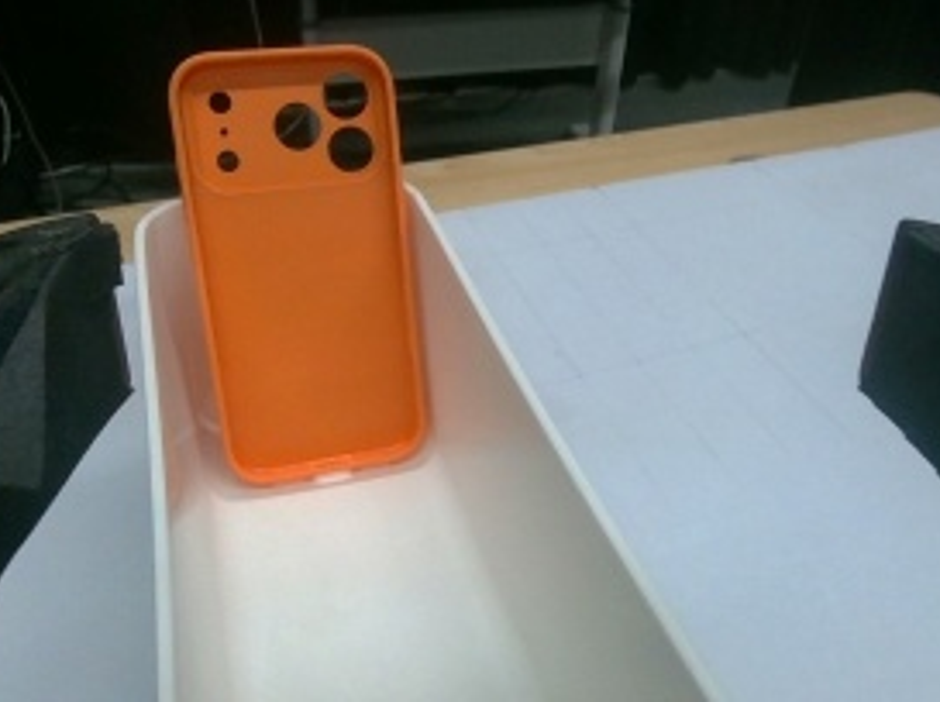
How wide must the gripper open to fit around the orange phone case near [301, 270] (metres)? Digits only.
0.076
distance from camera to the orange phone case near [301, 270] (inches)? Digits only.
10.8
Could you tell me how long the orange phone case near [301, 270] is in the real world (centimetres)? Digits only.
15.8
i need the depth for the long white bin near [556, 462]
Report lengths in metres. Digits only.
0.183
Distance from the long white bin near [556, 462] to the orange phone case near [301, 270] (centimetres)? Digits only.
13.2
